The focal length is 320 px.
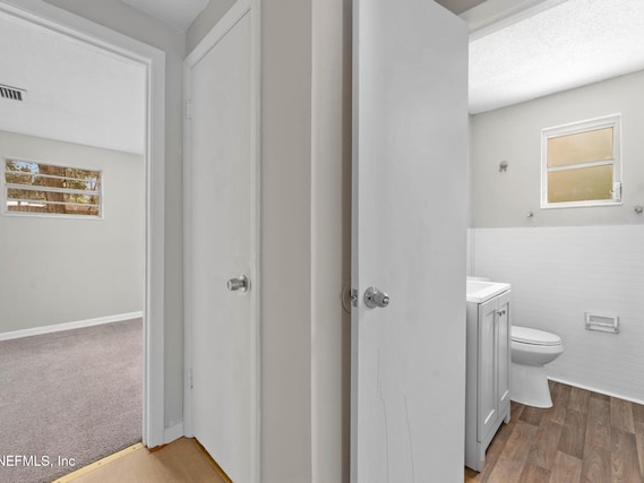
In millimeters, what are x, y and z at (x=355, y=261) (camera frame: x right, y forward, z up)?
(96, 922, -59)

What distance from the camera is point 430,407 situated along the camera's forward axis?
1.16 meters

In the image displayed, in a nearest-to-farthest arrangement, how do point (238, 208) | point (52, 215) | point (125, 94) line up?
1. point (238, 208)
2. point (125, 94)
3. point (52, 215)

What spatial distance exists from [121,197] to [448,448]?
477 cm

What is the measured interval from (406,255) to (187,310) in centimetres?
131

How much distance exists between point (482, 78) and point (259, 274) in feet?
7.84

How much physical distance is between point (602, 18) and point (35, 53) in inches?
134

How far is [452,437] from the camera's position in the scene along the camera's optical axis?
1.25 m

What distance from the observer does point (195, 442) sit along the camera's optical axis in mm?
1738

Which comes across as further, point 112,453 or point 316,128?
point 112,453

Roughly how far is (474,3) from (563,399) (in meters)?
2.60

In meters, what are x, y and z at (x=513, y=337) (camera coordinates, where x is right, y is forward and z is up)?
(1.36, 2.33, -0.69)

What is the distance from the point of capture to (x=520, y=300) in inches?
113

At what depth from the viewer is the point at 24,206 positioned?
143 inches

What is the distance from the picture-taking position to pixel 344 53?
1.01 meters

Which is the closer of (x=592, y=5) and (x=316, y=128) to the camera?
(x=316, y=128)

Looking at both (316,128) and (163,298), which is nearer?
(316,128)

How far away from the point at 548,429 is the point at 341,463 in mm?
1679

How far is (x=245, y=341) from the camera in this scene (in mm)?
1313

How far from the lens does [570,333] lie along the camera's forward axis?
103 inches

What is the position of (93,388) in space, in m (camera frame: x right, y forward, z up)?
(-1.73, 2.35, -1.11)

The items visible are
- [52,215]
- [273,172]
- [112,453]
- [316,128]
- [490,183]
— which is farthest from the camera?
[52,215]

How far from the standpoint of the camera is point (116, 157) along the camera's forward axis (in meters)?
4.28
